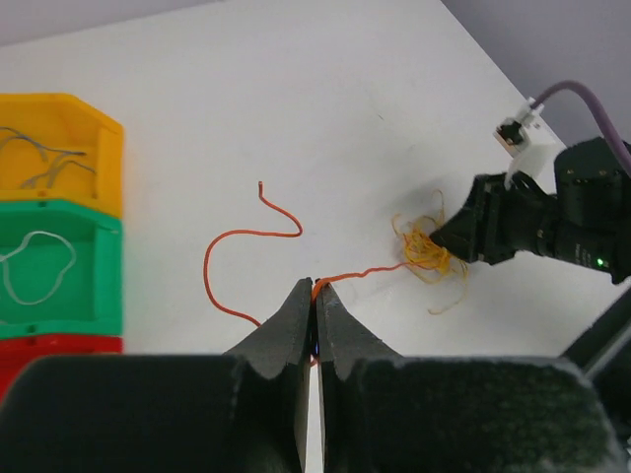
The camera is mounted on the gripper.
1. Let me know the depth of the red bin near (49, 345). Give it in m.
about 0.306 metres
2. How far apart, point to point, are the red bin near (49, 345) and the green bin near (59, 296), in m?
about 0.095 metres
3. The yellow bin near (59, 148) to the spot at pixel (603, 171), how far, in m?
about 0.540 metres
